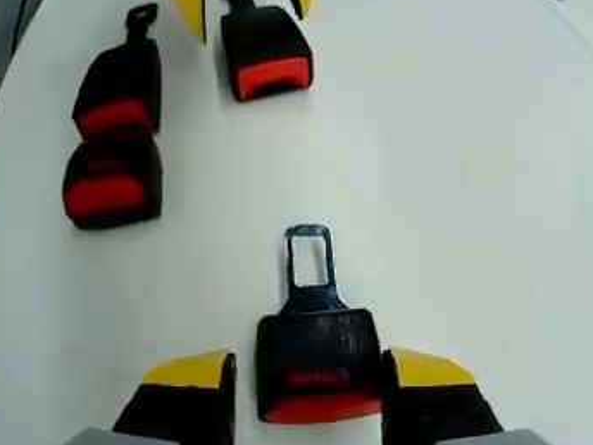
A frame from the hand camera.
the spot at (405, 319) z distance from camera: 16.3 cm
the spot at (187, 200) z distance from camera: 18.7 cm
the spot at (31, 264) z distance from camera: 16.7 cm
the spot at (566, 99) z distance from camera: 23.7 cm
the spot at (102, 250) z distance from camera: 17.3 cm
